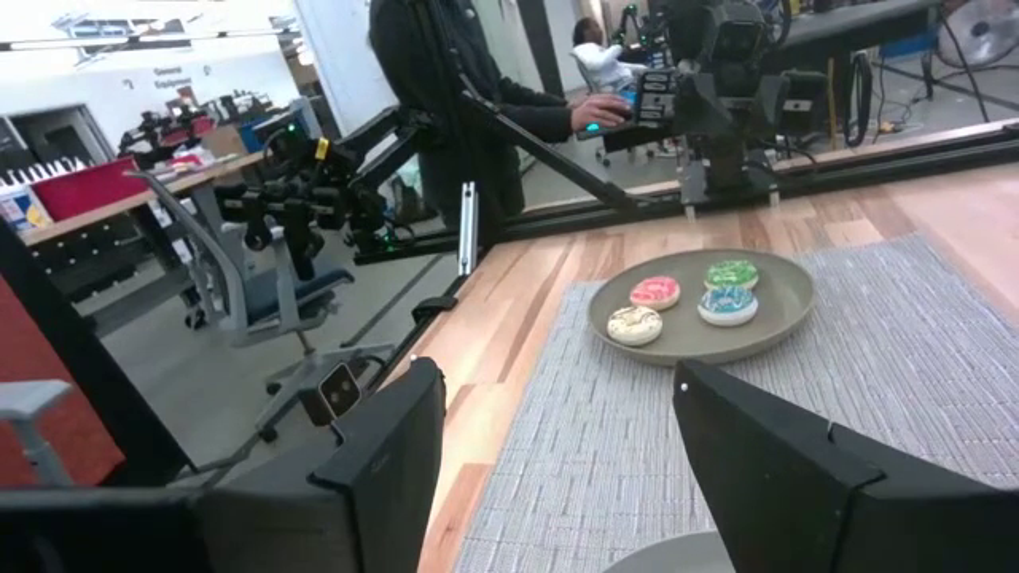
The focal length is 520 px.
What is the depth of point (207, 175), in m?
3.11
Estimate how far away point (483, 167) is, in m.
0.80
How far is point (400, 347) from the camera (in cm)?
60.4
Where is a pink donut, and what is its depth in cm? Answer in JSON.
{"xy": [656, 293], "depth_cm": 50.6}
